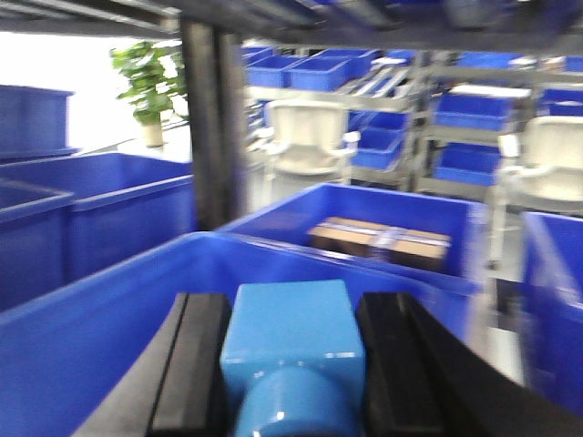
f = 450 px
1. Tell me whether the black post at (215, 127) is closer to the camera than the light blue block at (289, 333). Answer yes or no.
no
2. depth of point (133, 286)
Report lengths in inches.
20
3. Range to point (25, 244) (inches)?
25
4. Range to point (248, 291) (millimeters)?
115
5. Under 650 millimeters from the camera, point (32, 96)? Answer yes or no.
no
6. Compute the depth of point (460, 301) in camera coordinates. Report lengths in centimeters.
49
